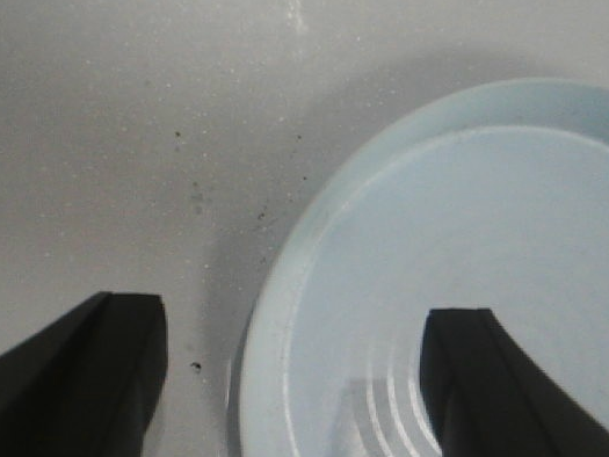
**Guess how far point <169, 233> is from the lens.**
0.173 m.

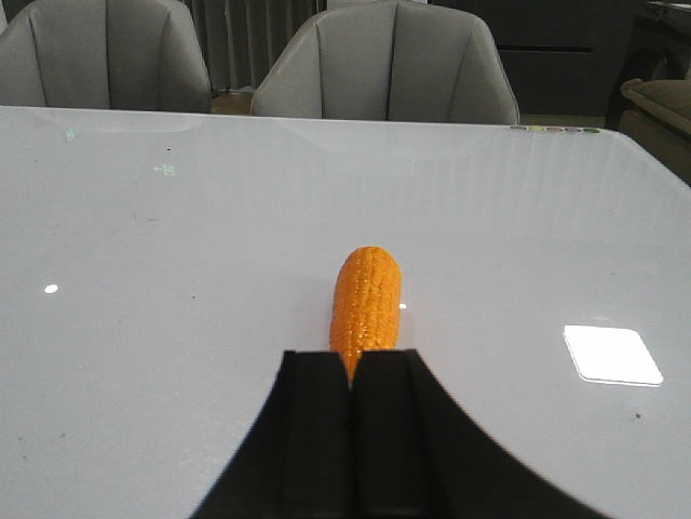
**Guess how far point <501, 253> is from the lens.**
0.503 m.

